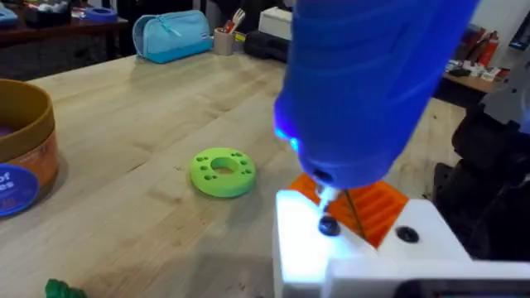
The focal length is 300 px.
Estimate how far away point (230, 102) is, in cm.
62.5
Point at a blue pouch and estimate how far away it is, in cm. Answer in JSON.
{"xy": [170, 34], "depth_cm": 72.5}
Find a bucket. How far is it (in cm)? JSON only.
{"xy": [28, 141], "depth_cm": 29.9}
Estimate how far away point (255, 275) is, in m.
0.313
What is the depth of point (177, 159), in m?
0.445
